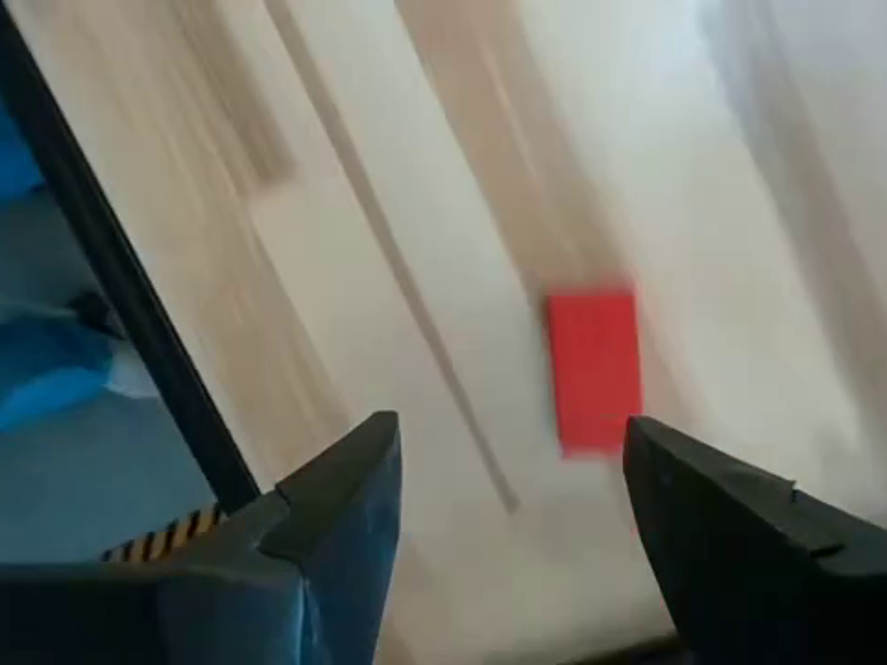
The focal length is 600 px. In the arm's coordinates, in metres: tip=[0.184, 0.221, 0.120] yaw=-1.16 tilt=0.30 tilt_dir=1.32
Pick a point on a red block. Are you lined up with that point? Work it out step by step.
Red block: at (590, 314)
Spot straight below the gripper: (566, 331)
Offset right in the image ~ 0.009 m
Offset up in the image ~ 0.007 m
Image right, in the arm's axes = (cos(yaw), sin(yaw)) = (cos(-1.16), sin(-1.16)) = (0.399, -0.917)
Image up, in the arm's axes = (-sin(yaw), cos(yaw)) = (0.917, 0.399)
Move = offset right * image right + offset up * image up = 0.009 * (0.399, -0.917) + 0.007 * (0.917, 0.399) = (0.010, -0.005) m
Target = tip + move = (0.184, 0.221) + (0.010, -0.005) = (0.194, 0.216) m
Distance to move = sqrt(0.010**2 + (-0.005)**2) = 0.011 m
Lined up (within 0.02 m)? 0.011 < 0.02, so yes
